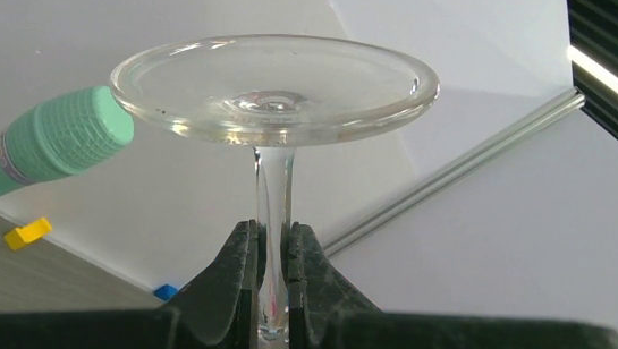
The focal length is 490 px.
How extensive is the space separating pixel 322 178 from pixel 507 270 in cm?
38.3

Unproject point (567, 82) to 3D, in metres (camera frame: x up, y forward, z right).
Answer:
(0.189, 1.032, 0.527)

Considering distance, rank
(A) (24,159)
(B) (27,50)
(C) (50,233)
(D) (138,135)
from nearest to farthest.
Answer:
(A) (24,159), (B) (27,50), (D) (138,135), (C) (50,233)

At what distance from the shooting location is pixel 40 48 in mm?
588

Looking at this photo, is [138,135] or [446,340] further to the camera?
[138,135]

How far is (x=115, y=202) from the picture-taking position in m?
0.800

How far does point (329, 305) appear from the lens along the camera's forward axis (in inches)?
3.43

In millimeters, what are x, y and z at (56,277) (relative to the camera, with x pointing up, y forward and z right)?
(-160, 737, -395)

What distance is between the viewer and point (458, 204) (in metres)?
1.036

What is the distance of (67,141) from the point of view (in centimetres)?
24.9

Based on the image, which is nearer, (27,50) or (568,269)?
(27,50)

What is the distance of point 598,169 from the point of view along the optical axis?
3.119 feet

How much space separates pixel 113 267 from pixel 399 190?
0.603 metres

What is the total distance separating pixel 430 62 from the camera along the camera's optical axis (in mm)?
850

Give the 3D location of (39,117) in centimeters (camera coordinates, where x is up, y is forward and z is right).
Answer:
(3.1, 25.3, -14.5)

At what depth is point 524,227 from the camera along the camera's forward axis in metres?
0.955

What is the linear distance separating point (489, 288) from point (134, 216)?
0.661 meters

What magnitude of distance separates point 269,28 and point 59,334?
27.27 inches

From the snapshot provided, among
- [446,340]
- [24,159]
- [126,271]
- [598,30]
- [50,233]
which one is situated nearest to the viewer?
[446,340]

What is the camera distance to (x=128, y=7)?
0.595 meters

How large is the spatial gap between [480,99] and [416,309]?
426mm

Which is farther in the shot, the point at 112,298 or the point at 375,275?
the point at 375,275

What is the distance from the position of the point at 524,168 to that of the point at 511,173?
26mm
